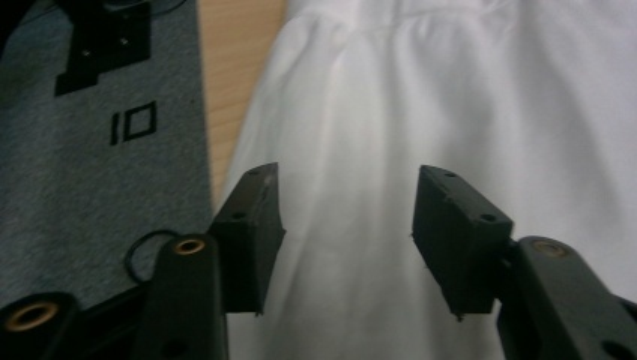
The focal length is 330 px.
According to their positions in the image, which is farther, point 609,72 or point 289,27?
point 289,27

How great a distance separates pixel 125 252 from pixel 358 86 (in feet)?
2.925

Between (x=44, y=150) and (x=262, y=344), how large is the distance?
4.207ft

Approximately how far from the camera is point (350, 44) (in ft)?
0.564

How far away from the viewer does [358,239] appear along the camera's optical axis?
0.129 metres

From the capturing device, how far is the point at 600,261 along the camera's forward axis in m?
0.113

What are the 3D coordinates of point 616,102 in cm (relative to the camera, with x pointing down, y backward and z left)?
(-3.3, -13.5, -12.5)

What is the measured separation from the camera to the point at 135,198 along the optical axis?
35.75 inches

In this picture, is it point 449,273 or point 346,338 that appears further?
point 346,338

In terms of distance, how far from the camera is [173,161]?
0.943m

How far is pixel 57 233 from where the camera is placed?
90.3 cm

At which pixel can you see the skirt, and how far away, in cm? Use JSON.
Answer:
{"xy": [451, 96], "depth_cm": 14.9}

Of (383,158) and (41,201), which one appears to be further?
(41,201)

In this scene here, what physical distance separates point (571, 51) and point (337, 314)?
0.520ft

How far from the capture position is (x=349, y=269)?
0.409ft

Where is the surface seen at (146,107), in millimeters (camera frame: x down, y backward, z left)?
(-239, -1057, 561)

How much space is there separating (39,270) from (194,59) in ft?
2.551

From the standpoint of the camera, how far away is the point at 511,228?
0.232 ft
